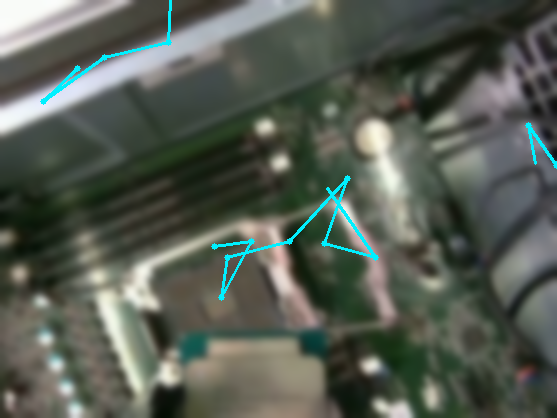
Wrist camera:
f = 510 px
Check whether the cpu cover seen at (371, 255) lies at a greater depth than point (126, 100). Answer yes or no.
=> yes
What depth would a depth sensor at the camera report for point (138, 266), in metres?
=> I'd say 0.269 m.
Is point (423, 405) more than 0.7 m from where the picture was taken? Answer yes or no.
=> no
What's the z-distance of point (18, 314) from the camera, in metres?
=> 0.263 m.
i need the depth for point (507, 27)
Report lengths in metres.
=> It's 0.277 m away.
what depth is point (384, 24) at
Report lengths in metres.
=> Roughly 0.213 m from the viewpoint.
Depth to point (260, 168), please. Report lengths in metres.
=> Roughly 0.274 m from the viewpoint.
